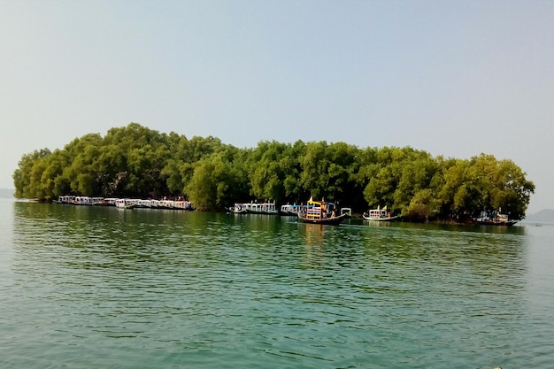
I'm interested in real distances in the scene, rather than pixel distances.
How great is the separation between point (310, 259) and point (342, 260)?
230 cm

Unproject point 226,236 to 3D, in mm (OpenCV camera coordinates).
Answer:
(-5193, 5329, 50094)

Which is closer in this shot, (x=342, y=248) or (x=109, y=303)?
(x=109, y=303)

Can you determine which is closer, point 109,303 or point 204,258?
point 109,303

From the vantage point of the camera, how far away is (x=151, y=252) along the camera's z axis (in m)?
34.5

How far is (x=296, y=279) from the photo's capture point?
26.2 meters

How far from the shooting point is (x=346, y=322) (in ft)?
58.7

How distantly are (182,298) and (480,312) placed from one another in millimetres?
12394

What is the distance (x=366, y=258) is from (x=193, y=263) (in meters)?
13.3

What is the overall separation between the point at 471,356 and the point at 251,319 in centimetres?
742

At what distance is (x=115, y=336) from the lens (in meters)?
15.1

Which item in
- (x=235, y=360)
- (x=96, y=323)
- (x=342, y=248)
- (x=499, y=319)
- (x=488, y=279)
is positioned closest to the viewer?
(x=235, y=360)

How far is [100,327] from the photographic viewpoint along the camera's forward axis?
1595 cm

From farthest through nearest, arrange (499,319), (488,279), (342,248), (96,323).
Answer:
(342,248) → (488,279) → (499,319) → (96,323)

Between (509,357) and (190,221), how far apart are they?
63940 mm

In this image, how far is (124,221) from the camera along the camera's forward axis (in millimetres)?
69125

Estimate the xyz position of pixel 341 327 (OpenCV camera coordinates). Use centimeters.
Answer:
(225, 502, 1719)

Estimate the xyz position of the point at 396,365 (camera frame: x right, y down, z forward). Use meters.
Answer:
(3.37, 5.10, 13.80)

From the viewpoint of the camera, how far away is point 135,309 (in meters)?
18.3

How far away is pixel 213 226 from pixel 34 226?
2130 cm

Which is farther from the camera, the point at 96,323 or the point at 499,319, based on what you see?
the point at 499,319

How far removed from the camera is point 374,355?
47.9 ft

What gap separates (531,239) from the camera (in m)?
65.6
